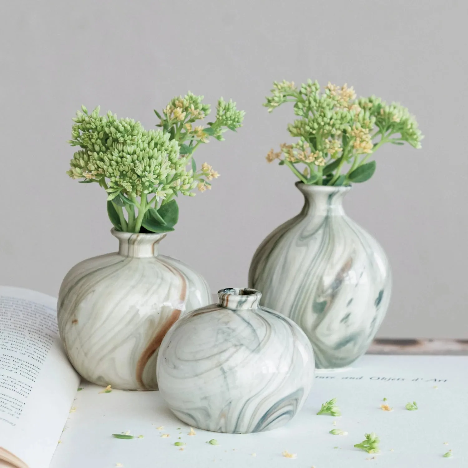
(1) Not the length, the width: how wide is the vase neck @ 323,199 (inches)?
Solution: 1.1
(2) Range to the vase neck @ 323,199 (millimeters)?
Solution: 754
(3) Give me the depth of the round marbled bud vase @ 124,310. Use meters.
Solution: 0.693
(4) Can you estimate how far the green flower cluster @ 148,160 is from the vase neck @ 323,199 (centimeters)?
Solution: 15.2
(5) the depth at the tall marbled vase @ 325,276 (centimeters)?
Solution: 73.4
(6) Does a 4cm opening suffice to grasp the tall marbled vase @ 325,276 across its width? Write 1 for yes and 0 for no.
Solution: 0
